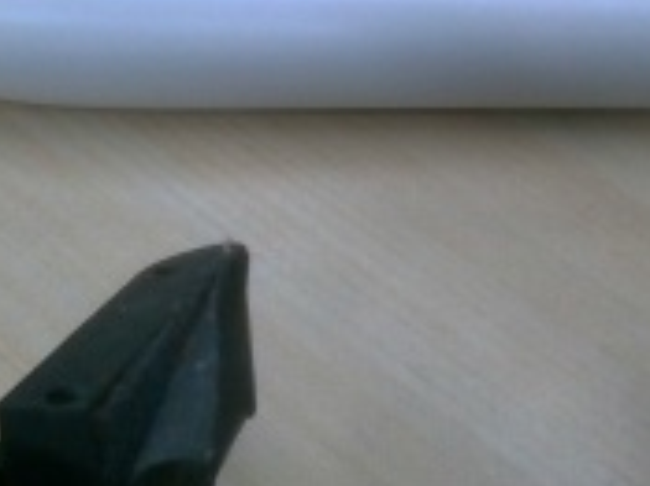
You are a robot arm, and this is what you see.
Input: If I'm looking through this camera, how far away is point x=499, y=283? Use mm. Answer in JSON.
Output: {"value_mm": 135}
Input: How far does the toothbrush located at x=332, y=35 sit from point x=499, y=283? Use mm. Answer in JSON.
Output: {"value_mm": 50}
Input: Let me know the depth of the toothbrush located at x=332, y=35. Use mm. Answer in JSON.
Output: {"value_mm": 136}
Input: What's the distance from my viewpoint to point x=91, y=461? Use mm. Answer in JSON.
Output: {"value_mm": 67}
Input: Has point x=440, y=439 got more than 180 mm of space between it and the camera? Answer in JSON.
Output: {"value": false}
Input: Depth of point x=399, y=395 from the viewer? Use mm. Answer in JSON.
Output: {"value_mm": 128}
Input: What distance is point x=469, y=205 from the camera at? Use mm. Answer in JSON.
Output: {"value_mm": 142}
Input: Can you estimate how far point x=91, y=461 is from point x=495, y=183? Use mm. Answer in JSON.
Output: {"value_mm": 94}
